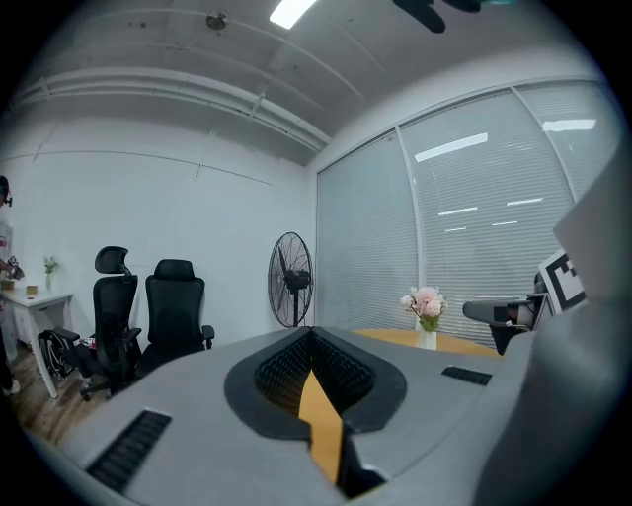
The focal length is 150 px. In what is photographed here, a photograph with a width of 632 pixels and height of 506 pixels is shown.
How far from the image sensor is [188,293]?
3.488 ft

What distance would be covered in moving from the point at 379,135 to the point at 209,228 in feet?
6.33

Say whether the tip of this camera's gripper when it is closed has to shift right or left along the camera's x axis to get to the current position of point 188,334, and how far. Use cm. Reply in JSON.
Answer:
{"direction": "left", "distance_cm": 110.0}

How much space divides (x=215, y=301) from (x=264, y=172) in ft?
5.32

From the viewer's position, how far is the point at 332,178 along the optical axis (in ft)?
5.55

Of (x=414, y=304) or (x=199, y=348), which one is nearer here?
(x=414, y=304)

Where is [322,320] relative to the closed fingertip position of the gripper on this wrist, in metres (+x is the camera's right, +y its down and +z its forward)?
(0.077, 0.722, 1.497)

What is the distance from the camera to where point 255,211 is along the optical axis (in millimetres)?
1626

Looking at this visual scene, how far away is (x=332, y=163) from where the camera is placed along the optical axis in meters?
1.68

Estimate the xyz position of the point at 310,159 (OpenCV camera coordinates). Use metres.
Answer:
(-0.066, -1.424, 2.069)

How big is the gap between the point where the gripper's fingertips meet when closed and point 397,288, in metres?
1.12

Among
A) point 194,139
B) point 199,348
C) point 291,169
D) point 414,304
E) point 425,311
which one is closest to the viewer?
point 425,311

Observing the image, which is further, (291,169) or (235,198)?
(291,169)

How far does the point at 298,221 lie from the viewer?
1972 mm

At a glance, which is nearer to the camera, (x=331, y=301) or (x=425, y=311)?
(x=425, y=311)

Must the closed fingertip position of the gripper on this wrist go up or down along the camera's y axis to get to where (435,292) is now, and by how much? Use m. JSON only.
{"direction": "down", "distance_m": 0.061}

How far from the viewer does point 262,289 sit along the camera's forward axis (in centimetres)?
160.1

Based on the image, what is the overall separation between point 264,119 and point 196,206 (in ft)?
4.02

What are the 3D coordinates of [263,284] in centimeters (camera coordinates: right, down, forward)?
(-58.3, 35.7, 161.3)

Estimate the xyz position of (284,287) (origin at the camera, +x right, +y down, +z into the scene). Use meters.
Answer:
(-0.297, 0.343, 1.442)

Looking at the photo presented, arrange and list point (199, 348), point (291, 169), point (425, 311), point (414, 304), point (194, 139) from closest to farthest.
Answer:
1. point (425, 311)
2. point (414, 304)
3. point (199, 348)
4. point (194, 139)
5. point (291, 169)

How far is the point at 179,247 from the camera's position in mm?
1122

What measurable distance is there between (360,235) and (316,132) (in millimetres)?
1439

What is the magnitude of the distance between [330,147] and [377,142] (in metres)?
0.74

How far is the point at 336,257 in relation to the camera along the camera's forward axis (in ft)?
5.08

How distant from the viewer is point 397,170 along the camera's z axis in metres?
1.08

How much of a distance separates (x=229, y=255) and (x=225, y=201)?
59.2 cm
